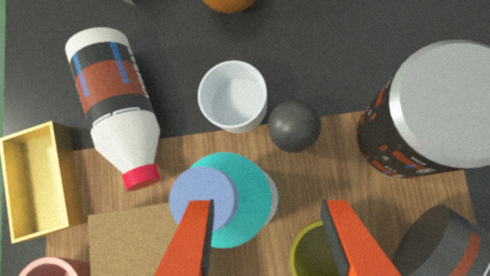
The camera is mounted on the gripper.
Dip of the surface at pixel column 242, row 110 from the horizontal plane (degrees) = 0
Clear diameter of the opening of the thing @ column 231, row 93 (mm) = 55
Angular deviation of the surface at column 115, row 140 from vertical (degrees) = 62
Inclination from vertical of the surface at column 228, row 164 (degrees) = 26
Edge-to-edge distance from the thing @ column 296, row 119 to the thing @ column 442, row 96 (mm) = 32
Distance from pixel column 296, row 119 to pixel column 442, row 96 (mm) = 102
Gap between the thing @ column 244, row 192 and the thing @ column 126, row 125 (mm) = 48
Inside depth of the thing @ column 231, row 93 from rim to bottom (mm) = 33
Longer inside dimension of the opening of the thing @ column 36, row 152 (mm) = 96
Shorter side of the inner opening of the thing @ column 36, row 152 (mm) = 52
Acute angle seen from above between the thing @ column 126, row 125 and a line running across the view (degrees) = 67
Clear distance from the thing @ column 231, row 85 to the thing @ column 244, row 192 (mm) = 30
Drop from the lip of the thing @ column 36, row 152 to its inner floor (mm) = 22
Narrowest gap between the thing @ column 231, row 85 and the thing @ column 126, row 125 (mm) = 45
